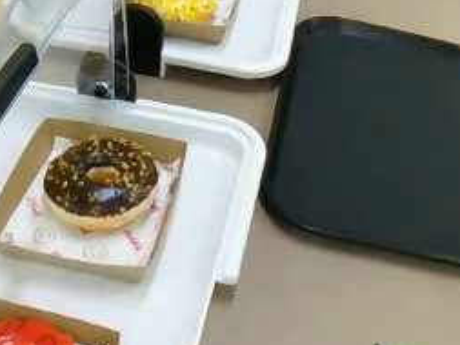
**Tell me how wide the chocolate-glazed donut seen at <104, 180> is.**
3.5 inches

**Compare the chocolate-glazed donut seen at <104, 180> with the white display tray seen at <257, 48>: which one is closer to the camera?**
the chocolate-glazed donut

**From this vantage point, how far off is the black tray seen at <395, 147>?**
24.0 inches

